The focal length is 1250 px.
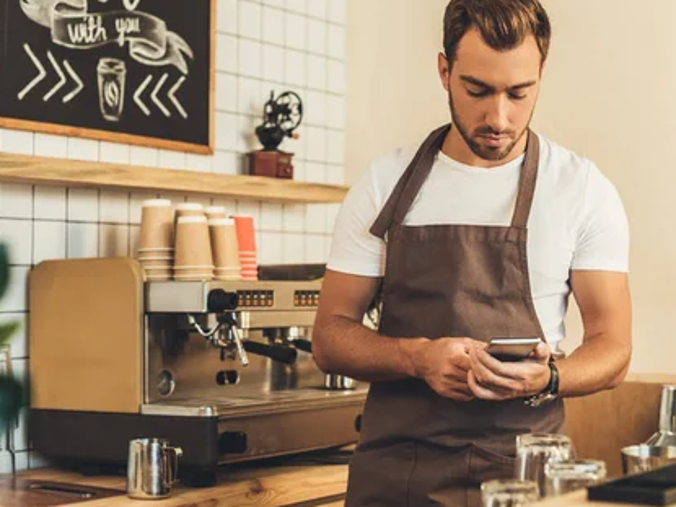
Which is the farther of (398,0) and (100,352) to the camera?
(398,0)

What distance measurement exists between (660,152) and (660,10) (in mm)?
383

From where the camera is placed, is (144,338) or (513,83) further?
(144,338)

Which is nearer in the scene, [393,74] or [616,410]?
[616,410]

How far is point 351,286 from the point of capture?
2350mm

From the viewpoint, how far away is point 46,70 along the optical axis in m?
3.08

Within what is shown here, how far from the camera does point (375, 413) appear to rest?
2305 mm

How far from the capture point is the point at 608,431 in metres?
3.26

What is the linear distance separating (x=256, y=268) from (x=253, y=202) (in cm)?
44

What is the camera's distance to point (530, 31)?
218 cm

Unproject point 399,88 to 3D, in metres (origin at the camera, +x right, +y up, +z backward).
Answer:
(0.19, 0.52, -3.93)

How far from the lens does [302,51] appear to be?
3884mm

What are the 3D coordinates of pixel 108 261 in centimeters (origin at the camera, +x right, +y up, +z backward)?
(-52, -2, -282)

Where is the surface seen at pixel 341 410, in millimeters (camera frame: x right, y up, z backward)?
(8, -384, -3081)

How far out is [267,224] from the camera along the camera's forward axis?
3737mm

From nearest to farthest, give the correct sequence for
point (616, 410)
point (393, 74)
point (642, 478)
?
point (642, 478), point (616, 410), point (393, 74)

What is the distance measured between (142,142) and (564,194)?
1.43 m

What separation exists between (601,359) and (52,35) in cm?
165

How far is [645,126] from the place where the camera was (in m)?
3.38

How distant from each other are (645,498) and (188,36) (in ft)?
8.04

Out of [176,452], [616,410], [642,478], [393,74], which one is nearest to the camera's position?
[642,478]

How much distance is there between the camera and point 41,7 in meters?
3.08

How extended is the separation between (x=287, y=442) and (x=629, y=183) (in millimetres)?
1204
